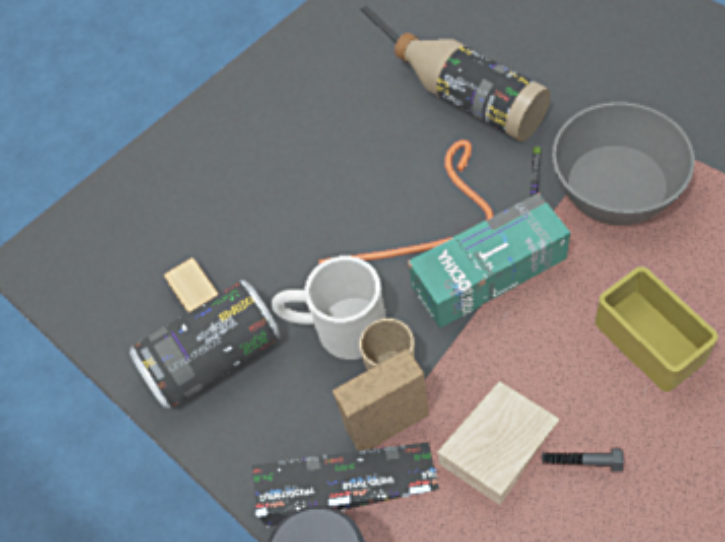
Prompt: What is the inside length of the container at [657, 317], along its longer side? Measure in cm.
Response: 8.9 centimeters.

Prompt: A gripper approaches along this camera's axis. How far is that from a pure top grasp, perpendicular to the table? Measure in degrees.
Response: 32°.

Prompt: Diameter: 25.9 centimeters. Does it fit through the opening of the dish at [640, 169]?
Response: No.

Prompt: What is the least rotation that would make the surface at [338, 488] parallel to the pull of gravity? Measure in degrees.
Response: 77°.

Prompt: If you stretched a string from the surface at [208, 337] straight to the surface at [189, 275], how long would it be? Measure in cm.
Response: 10.7 centimeters.

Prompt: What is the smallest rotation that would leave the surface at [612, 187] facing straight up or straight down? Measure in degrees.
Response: 0°.

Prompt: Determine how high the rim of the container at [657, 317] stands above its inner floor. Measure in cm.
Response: 4.0 centimeters.

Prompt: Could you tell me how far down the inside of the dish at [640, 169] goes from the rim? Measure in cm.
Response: 4.6 centimeters.

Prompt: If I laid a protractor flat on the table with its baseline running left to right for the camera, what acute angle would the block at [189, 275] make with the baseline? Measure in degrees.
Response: 56°.

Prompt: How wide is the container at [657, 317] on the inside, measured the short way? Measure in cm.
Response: 4.9 centimeters.

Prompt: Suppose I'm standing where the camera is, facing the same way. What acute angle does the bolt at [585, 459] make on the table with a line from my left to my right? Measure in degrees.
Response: 4°.

